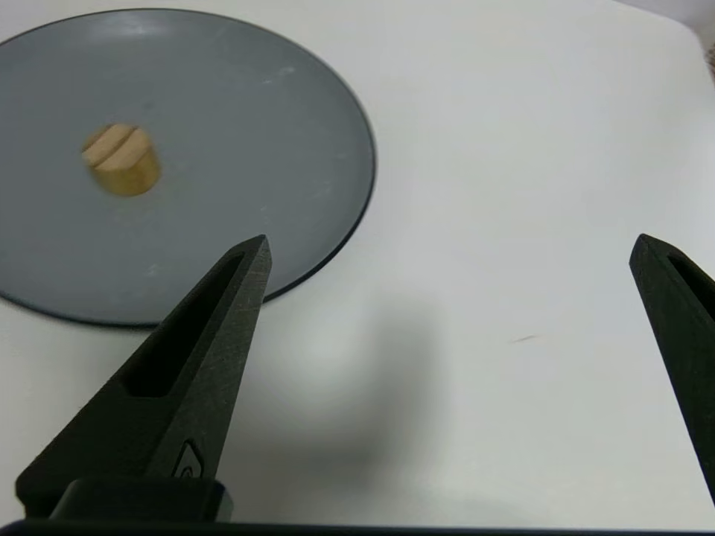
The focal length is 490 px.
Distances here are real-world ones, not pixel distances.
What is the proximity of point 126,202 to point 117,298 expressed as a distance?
0.058m

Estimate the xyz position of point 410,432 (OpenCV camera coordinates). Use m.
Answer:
(0.025, 0.078, 0.227)

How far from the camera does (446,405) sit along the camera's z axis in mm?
237

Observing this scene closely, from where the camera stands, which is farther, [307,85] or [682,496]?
[307,85]

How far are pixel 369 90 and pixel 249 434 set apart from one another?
0.246 m

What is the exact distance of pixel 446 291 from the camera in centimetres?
27.1

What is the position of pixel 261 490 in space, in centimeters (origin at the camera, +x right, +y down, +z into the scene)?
(-3.9, 9.3, 20.7)

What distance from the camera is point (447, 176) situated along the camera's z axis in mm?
318

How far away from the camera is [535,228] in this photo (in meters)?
0.306

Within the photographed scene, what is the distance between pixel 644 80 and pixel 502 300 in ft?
1.003

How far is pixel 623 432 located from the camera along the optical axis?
24.1 cm

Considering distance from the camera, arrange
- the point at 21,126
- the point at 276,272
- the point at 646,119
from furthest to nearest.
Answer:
the point at 646,119, the point at 21,126, the point at 276,272

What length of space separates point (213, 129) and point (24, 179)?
3.86 inches

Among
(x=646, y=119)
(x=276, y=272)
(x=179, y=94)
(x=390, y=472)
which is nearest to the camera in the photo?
(x=390, y=472)

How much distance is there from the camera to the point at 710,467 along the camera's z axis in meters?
0.085

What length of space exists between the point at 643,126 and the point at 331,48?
0.263 meters

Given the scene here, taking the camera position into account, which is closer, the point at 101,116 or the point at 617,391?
the point at 617,391

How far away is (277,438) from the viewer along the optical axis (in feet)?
0.716

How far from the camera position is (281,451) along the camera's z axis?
21.6 centimetres

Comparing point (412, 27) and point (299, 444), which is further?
point (412, 27)

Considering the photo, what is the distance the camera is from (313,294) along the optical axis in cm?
25.8

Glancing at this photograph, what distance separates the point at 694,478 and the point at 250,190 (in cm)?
28.5

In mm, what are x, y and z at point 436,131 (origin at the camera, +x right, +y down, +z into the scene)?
(57, -96, 339)
